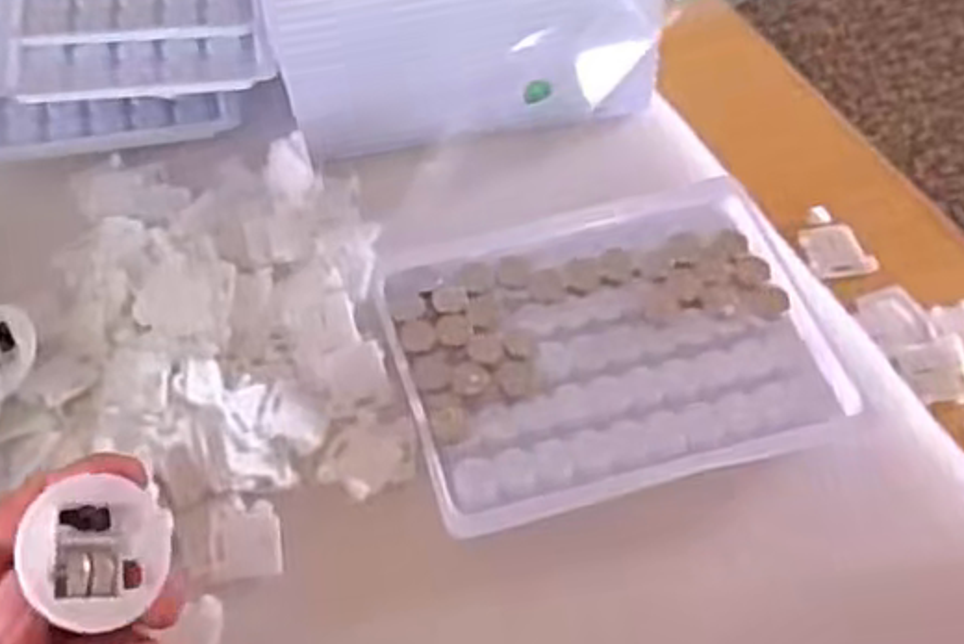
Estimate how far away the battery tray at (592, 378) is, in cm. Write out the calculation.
Endpoints: (410, 406), (804, 300)
Actual size ≈ 12.7 cm
Size in the image = √((804 − 410)² + (406 − 300)²) = 408 px
Focal length ≈ 1130 px
Distance = focal length × actual size ÷ size in the image = 1130 × 12.7 ÷ 408 = 35.2 cm
